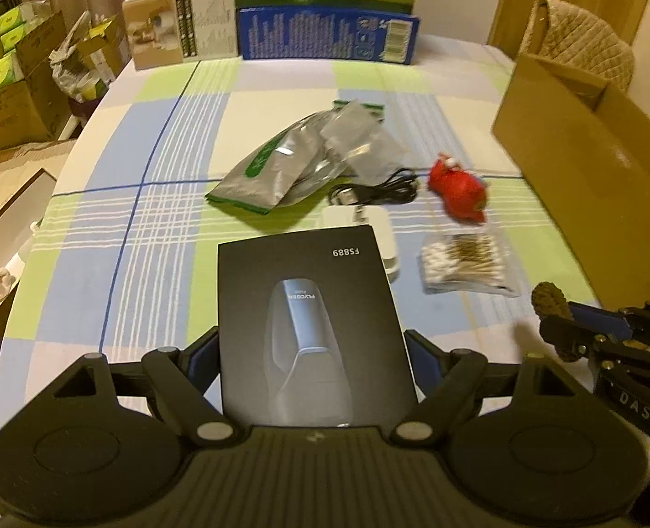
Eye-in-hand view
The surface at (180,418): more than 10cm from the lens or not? no
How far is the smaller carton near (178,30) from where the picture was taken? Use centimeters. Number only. 40.0
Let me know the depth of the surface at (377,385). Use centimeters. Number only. 12.4
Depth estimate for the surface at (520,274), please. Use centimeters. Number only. 28.1
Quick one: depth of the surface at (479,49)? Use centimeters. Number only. 59.3
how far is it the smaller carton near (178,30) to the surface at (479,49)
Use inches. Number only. 24.2
